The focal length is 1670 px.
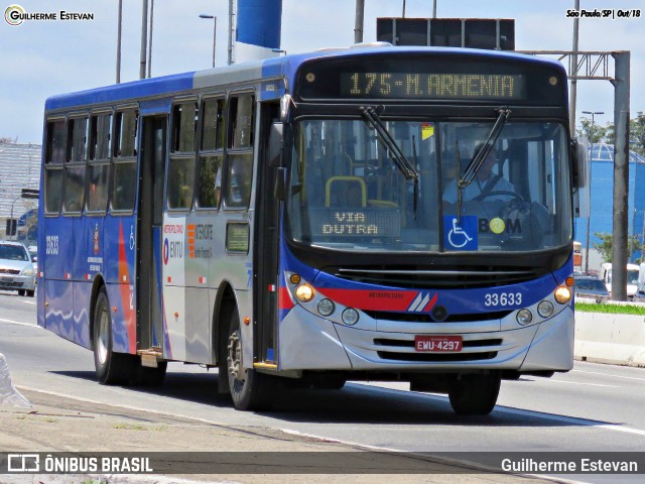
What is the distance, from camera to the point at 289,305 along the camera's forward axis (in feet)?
46.7

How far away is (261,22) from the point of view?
50375 mm

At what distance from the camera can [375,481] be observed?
31.0 feet

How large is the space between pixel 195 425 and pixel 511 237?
11.2 ft

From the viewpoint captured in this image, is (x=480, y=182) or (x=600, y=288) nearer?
(x=480, y=182)

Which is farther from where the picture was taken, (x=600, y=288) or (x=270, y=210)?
(x=600, y=288)

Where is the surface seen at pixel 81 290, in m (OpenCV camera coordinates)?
(-2.91, 0.59, 20.09)

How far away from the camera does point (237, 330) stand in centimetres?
1530

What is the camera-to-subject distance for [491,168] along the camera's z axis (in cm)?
1447

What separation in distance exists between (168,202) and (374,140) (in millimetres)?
3513

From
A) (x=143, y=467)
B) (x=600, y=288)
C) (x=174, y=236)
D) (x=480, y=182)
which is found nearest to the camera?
(x=143, y=467)

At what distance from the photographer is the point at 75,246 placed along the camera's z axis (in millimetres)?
20422

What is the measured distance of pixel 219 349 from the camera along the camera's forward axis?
1588 cm

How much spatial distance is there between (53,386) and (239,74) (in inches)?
181

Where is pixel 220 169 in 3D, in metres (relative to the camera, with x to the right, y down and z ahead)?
(-0.98, -0.69, 15.92)

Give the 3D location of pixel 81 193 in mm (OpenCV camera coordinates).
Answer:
(-2939, -595, 20312)

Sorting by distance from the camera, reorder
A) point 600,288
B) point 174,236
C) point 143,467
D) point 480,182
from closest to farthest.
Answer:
point 143,467 < point 480,182 < point 174,236 < point 600,288

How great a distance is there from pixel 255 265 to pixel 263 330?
0.58 meters

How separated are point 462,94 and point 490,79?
12.8 inches

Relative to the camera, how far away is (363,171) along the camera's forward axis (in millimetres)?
14273

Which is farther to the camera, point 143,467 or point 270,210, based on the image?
point 270,210

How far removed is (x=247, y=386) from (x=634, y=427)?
347cm

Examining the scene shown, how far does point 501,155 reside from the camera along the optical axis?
1454cm
